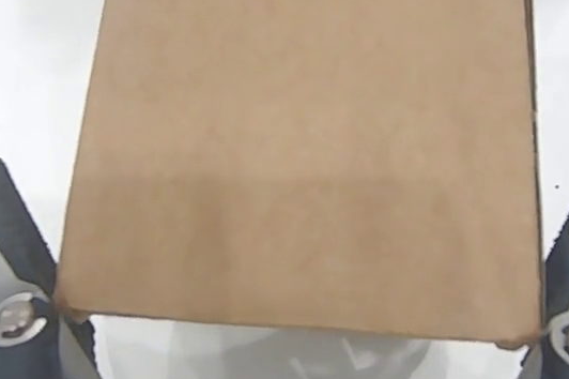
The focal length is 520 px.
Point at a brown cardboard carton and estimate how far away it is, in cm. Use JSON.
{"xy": [307, 121], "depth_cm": 9.4}
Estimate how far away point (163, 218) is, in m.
0.087
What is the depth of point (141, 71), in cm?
9.5
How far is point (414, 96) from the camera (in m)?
0.096
